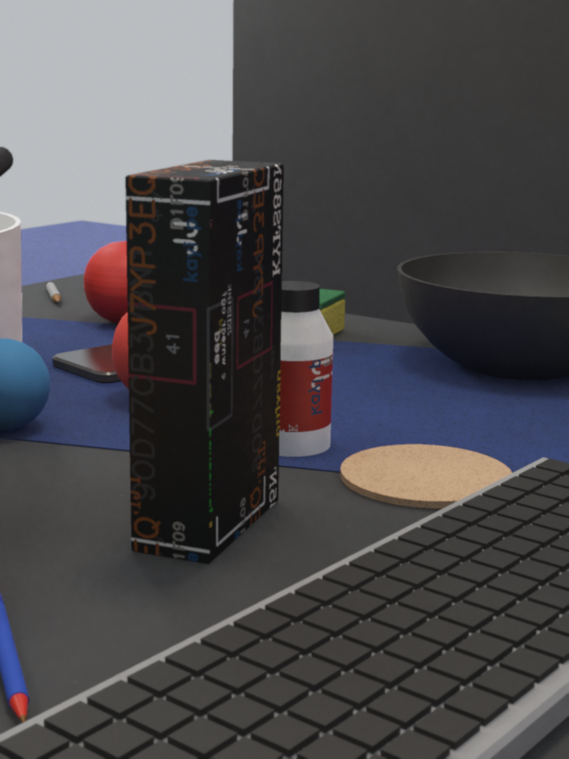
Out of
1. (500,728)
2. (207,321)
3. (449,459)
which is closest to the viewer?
(500,728)

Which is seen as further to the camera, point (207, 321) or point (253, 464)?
point (253, 464)

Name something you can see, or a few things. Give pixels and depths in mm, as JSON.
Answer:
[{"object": "pen", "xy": [52, 292], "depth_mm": 1156}, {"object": "bottle", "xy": [304, 372], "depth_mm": 715}]

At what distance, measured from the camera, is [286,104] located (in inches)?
56.69

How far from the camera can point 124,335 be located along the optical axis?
31.66 inches

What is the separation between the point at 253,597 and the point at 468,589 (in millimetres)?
95

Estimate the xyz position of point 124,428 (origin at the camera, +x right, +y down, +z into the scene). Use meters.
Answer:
(-0.100, 0.030, 0.776)

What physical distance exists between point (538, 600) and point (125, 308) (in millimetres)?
597

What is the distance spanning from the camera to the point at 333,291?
41.07 inches

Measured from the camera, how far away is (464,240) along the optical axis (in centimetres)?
134.6

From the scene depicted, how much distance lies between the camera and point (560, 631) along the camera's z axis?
1.563 feet

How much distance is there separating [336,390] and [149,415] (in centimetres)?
31.6

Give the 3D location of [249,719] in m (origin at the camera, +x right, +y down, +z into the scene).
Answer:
(-0.012, 0.112, 0.410)

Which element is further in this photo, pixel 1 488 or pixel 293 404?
pixel 293 404

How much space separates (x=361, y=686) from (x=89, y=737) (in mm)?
96

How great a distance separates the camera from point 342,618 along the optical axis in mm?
483

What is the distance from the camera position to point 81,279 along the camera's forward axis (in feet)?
4.16

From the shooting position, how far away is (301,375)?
2.344 ft
